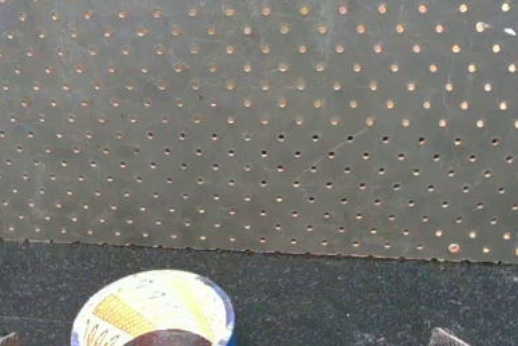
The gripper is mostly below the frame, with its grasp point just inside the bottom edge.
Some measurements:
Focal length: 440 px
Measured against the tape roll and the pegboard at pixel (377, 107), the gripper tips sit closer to the tape roll.
